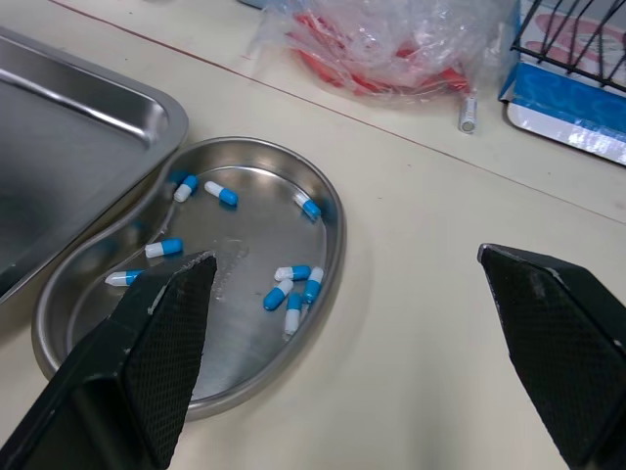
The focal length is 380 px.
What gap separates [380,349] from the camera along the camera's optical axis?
7.62 inches

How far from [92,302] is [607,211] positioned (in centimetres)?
37.5

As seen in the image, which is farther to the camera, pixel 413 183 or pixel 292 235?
pixel 413 183

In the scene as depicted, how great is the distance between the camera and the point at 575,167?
0.35 m

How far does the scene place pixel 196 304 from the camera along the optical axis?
0.277 feet

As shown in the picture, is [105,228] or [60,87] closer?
[105,228]

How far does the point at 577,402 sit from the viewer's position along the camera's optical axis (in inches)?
2.62

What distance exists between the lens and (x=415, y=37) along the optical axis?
0.30 meters

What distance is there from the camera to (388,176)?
0.29m

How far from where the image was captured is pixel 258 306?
196mm

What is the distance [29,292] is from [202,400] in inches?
3.58

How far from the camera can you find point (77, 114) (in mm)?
270

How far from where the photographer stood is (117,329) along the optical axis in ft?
0.20

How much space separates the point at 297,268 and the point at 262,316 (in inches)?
1.31

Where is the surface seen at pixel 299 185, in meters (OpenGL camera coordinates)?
(-0.009, 0.033, -0.249)

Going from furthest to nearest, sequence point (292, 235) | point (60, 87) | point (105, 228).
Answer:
point (60, 87)
point (292, 235)
point (105, 228)

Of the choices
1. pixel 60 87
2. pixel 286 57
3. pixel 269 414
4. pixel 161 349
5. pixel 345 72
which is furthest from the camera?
pixel 286 57

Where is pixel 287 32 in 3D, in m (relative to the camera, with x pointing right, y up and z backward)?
(-0.027, 0.204, -0.382)

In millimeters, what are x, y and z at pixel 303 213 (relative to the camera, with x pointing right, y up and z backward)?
(-6, 14, -242)

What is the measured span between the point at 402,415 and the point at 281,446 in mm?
57

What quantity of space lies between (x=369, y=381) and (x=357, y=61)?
0.26 metres

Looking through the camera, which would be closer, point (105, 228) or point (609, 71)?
point (105, 228)
